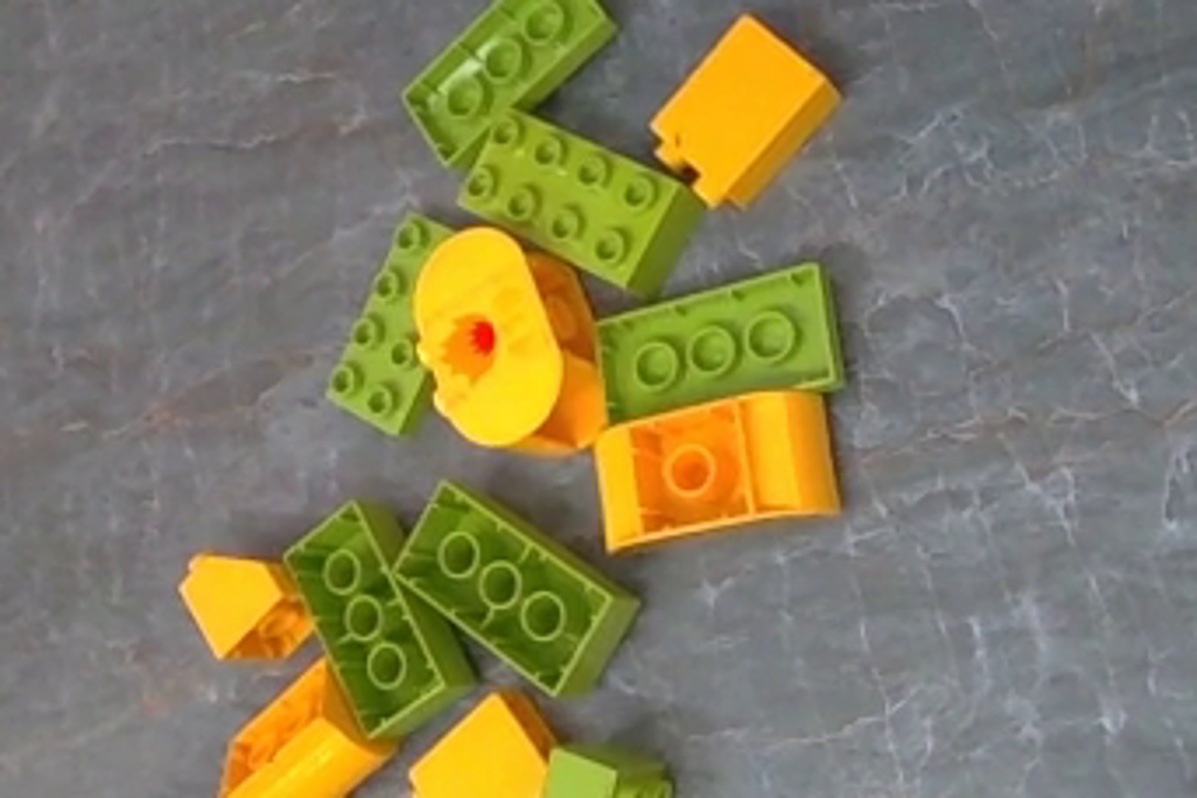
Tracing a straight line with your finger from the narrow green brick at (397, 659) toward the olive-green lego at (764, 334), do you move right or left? right
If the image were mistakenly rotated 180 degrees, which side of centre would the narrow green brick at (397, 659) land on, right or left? right
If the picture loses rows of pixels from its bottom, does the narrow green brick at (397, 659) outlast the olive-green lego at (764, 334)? no
